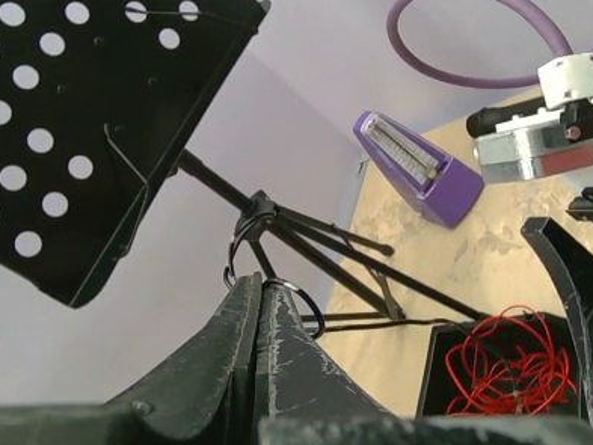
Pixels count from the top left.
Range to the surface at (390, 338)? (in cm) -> 85.3cm
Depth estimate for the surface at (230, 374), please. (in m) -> 0.087m
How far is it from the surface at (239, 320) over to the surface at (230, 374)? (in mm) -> 26mm
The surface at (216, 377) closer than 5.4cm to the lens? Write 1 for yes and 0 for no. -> 0
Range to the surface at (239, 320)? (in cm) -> 11.2cm
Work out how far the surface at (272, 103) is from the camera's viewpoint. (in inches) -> 43.0in
